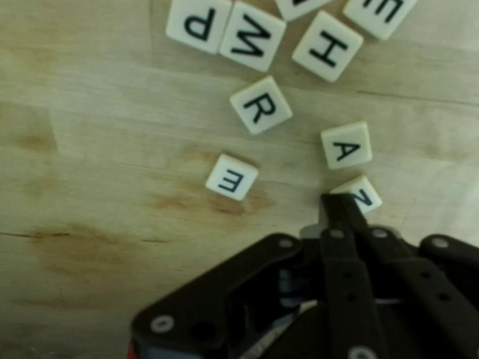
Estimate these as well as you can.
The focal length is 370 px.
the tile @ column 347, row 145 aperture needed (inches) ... 0.8
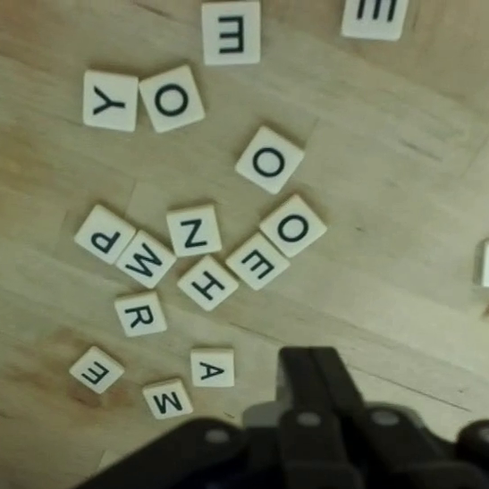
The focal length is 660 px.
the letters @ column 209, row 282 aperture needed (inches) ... 0.7
